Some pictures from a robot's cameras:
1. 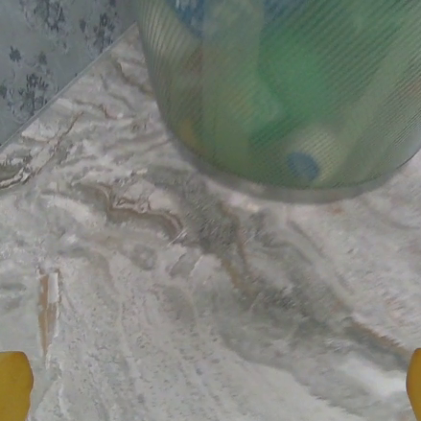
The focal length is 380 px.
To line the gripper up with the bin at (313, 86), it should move 2 in right and 2 in up.
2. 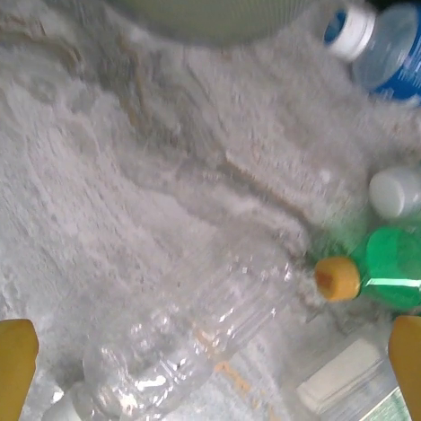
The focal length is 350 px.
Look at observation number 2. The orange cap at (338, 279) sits 7 in from the gripper's fingertips.
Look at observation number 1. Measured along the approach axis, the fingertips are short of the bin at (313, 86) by 5 in.
